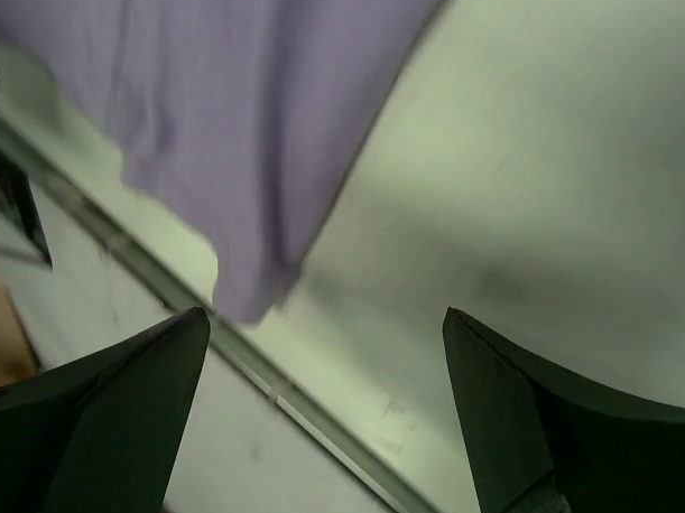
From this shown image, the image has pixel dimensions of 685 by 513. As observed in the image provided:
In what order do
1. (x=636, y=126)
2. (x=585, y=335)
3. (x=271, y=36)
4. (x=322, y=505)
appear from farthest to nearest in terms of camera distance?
1. (x=322, y=505)
2. (x=271, y=36)
3. (x=585, y=335)
4. (x=636, y=126)

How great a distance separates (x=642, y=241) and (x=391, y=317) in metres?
0.091

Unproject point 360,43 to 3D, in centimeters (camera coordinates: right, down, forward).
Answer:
(0.5, -6.5, 13.5)

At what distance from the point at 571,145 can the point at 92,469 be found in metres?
0.130

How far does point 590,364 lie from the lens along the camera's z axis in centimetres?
13.5

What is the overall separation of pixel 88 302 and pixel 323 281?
297mm

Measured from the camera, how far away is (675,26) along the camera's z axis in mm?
92

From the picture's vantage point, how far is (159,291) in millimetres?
290

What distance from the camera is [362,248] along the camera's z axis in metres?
0.170

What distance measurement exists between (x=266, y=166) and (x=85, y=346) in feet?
1.323

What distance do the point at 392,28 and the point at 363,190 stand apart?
0.173 ft

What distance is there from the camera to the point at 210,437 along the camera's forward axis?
355mm

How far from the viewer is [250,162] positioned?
18.7cm

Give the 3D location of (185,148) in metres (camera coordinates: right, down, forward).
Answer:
(-0.075, -0.051, 0.210)

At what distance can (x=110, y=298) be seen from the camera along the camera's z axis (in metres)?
0.346

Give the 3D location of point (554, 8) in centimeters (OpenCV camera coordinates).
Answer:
(4.9, -5.8, 10.3)

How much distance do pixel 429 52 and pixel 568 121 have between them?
42 mm

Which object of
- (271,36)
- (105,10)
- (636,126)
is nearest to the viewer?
(636,126)

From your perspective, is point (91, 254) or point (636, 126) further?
point (91, 254)

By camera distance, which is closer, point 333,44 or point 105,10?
point 333,44

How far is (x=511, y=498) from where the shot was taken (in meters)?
0.089

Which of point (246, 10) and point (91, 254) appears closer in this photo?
point (246, 10)

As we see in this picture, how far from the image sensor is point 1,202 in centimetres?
39.3
